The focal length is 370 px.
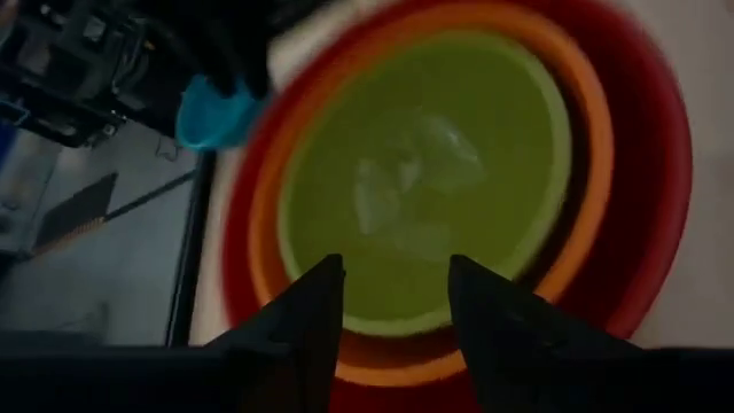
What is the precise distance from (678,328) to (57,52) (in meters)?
3.960

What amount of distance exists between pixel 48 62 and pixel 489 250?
3.976 meters

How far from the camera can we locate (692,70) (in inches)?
9.01

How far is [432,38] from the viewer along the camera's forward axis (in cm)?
23.2

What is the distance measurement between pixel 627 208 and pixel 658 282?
0.099 feet

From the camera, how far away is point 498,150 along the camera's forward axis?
225 millimetres

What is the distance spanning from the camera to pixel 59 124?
129.17 inches

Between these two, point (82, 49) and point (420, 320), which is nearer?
point (420, 320)

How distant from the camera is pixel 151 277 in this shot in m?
2.189

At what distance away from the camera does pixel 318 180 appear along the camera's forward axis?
0.892 ft

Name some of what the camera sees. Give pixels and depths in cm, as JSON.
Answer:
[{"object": "orange bowl", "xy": [258, 230], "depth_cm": 25.7}]

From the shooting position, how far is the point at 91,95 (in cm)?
290.8

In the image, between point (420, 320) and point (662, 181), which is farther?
point (420, 320)

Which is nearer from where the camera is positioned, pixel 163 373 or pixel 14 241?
pixel 163 373

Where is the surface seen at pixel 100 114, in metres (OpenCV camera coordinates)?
(-2.394, -0.851, 3.264)

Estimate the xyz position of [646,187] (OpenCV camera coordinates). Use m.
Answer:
(0.102, -0.008, 0.136)

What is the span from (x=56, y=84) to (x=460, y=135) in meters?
3.850

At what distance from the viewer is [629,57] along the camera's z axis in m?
0.148
